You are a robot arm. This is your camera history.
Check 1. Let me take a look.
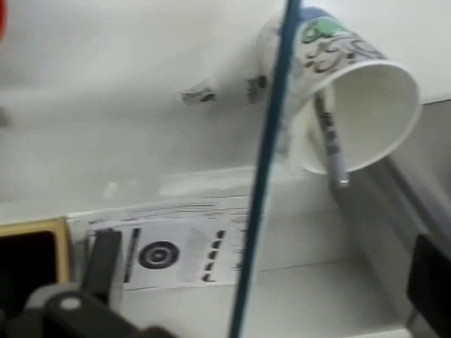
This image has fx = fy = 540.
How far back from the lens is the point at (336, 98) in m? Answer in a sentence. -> The depth of the point at (336, 98) is 0.404 m.
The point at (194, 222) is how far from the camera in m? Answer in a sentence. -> In this image, the depth of the point at (194, 222) is roughly 0.545 m.
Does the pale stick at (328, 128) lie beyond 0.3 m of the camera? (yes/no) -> yes
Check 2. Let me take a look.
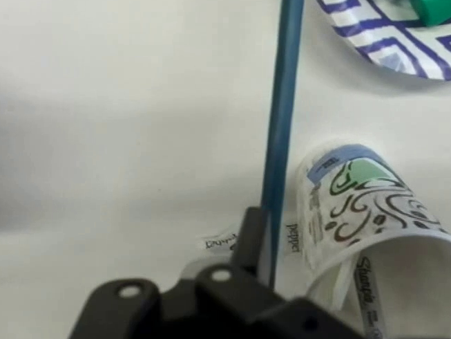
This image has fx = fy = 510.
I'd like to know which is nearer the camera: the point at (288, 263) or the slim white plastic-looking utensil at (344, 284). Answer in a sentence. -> Between the point at (288, 263) and the slim white plastic-looking utensil at (344, 284), the one that comes first in depth is the slim white plastic-looking utensil at (344, 284).
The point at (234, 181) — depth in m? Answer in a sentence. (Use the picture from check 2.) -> Measured from the camera, the point at (234, 181) is 0.322 m away.
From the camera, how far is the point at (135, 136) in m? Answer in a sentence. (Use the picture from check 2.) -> Looking through the camera, the point at (135, 136) is about 0.304 m away.
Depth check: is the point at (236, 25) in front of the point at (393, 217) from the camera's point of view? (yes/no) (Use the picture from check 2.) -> no
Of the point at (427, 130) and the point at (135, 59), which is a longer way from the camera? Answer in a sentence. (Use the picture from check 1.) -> Of the point at (427, 130) and the point at (135, 59), the camera is farther from the point at (427, 130).
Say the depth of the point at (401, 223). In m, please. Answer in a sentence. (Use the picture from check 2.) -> Looking through the camera, the point at (401, 223) is about 0.215 m away.
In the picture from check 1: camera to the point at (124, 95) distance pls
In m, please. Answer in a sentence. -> The point at (124, 95) is at a depth of 0.430 m.
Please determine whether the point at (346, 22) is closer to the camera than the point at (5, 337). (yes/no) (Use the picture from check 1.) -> no
